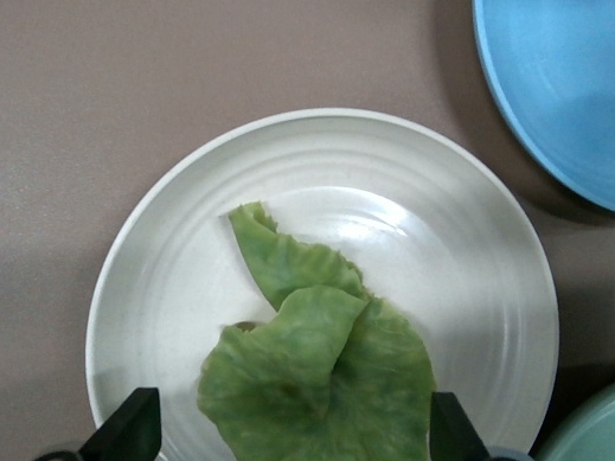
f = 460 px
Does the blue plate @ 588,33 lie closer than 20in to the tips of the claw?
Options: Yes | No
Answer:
Yes
